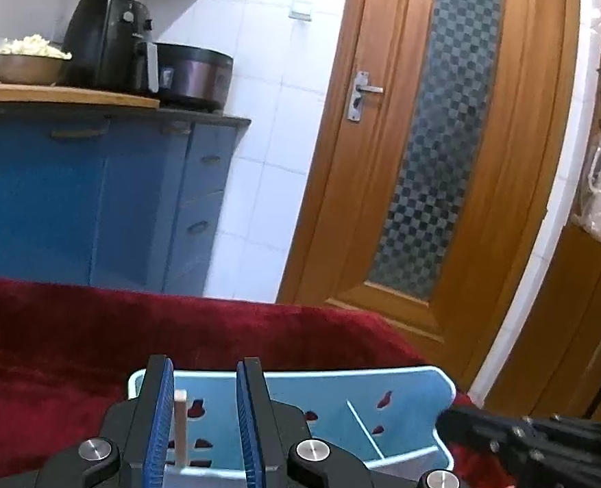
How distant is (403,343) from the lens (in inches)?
20.49

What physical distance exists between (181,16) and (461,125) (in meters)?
1.11

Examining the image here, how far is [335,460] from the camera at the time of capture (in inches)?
3.00

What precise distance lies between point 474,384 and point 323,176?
100.3cm

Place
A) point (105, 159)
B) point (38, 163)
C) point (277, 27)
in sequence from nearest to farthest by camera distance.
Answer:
point (38, 163) → point (105, 159) → point (277, 27)

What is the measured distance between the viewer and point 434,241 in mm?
1483

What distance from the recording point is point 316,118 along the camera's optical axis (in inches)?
57.24

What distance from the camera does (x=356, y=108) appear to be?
141.5 centimetres

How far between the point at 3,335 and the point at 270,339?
0.893ft

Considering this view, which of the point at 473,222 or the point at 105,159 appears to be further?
the point at 473,222

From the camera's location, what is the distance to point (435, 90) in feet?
4.45

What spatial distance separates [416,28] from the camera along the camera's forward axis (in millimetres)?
1308

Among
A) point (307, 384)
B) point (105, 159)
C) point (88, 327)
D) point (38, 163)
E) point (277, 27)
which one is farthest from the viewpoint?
point (277, 27)

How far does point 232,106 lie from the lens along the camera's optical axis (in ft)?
4.90

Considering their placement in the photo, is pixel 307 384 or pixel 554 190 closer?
pixel 307 384

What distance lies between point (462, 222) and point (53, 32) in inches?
58.95

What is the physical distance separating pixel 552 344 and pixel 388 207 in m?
0.73

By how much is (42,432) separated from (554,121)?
5.302 feet

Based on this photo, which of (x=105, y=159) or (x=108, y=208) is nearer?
(x=105, y=159)

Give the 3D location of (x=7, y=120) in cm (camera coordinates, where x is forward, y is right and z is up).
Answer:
(49.9, -42.4, 19.4)

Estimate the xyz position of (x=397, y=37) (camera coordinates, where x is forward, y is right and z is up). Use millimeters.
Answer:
(1329, 366, 709)

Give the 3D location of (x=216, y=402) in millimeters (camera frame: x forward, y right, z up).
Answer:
(201, -41, -81)

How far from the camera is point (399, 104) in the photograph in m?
1.39
